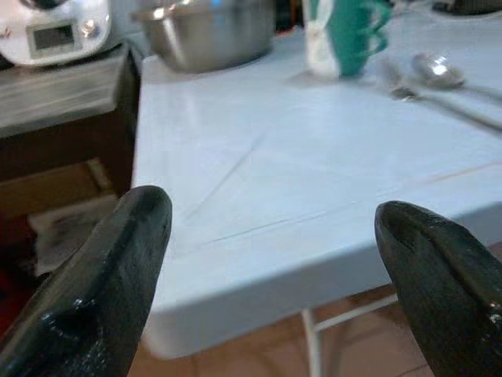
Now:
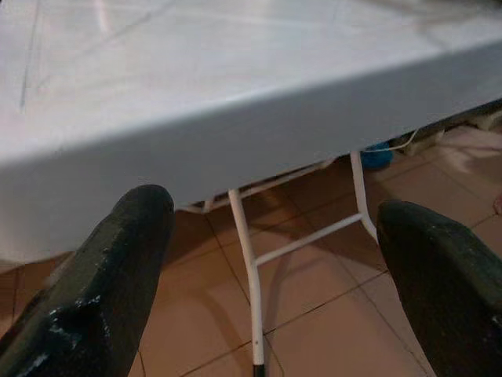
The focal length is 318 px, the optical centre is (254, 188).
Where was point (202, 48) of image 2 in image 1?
[281, 201]
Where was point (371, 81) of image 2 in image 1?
hidden
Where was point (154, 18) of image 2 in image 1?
[245, 165]
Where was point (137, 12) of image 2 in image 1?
[233, 158]
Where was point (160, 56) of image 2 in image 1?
[252, 209]
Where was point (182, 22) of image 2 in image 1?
[265, 171]
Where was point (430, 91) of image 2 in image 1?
hidden
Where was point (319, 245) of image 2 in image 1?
[381, 313]
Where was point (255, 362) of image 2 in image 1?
out of view
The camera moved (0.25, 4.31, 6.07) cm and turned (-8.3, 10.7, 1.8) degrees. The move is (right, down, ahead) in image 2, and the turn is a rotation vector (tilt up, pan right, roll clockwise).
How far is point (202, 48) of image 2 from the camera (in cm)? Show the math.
Same point in image 1: (281, 201)
Lens distortion: small
With the camera's turn undone = (281, 201) rotated by (8.3, -10.7, -1.8) degrees = (221, 155)
Disparity in y = 155 - 48 = 107 px
Pixels from centre = 155 - 188 = -33 px
Depth = (focal length * move down - pixels from centre * move ahead) / disparity = (318 * 4.31 - (-33) * 6.07) / 107 = (1370.58 - (-200.31)) / 107 = 1570.89 / 107 = 14.7 cm
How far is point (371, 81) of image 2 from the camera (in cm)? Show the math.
Same point in image 1: hidden, so can't triangulate
Depth by eye: about 13.2 cm
